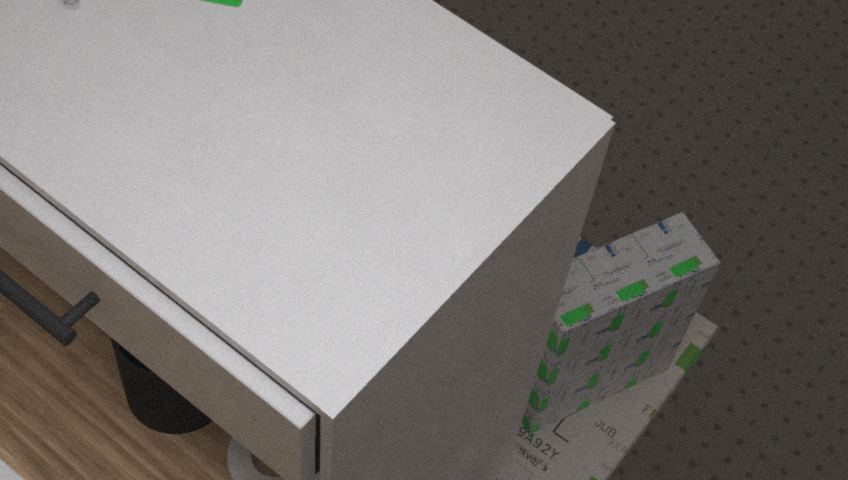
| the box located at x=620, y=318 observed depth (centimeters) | 113.8 |
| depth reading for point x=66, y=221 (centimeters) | 75.9 |
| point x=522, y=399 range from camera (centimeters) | 111.6 |
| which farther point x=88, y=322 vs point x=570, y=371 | point x=570, y=371 |
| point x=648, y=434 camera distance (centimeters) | 195.0 |
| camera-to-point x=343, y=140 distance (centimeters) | 79.3 |
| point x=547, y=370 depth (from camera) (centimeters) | 116.2 |
